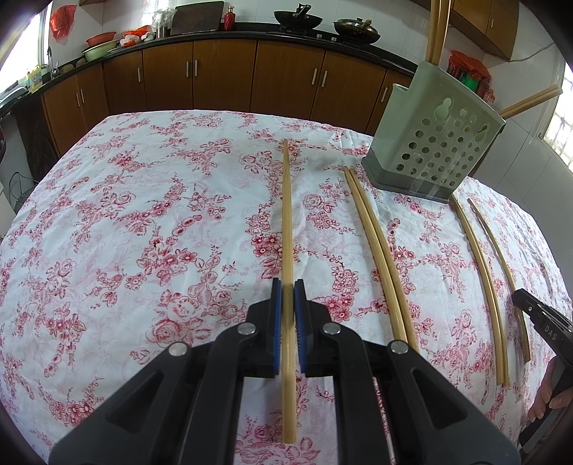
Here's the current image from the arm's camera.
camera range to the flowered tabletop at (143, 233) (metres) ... 0.134
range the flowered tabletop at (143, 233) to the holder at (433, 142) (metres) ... 0.262
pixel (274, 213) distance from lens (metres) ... 0.166
